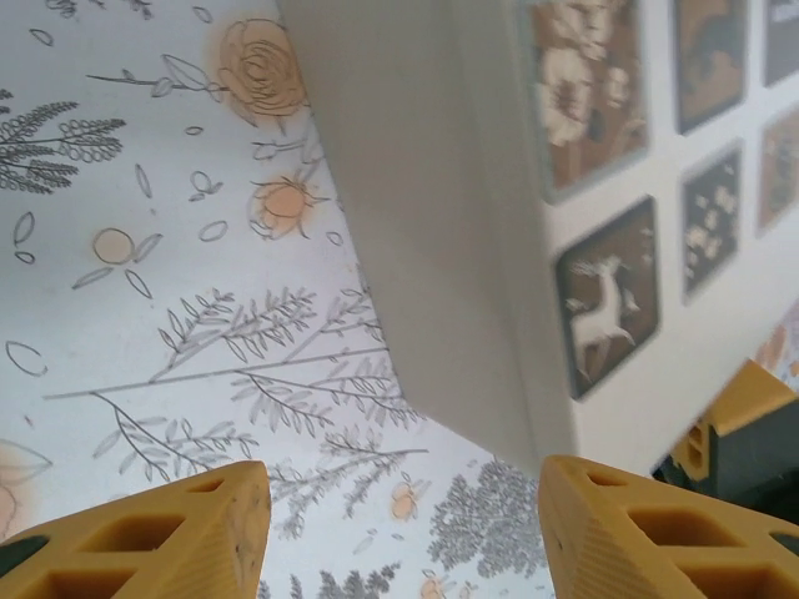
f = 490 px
What lateral offset do the fingertips have to make up to be aligned with the box located at x=564, y=175 in cm? Roughly is fine. Count left as positive.
-3

So is the white deer left of the fingers, or right of them?
right

From the camera, how far is the box located at x=564, y=175 in cm? Roughly is fine.
10

How far past the fingertips, in the pointing direction, is the white deer in cm? Roughly is fine.
3

